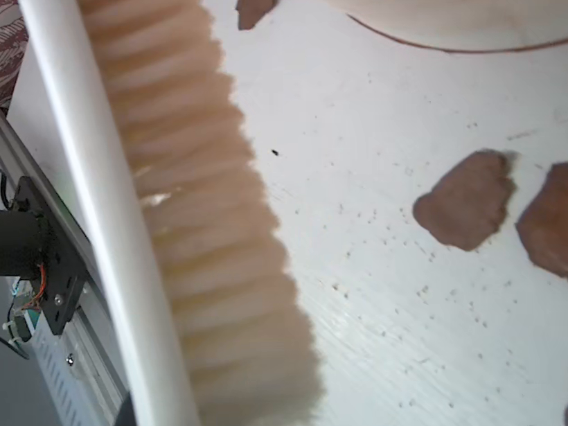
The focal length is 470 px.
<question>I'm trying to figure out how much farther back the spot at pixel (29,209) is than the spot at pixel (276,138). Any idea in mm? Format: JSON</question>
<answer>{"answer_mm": 210}</answer>
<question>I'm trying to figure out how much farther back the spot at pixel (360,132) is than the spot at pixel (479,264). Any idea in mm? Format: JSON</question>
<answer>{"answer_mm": 34}</answer>
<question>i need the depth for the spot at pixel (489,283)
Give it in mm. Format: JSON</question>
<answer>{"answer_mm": 211}</answer>
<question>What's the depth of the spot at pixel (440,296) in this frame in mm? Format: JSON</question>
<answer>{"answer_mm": 222}</answer>
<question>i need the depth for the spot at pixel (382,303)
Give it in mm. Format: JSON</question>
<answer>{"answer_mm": 237}</answer>
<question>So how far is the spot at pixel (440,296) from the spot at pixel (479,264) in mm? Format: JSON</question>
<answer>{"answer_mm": 20}</answer>
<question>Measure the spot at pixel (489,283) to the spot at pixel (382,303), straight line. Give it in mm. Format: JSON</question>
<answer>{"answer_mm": 45}</answer>
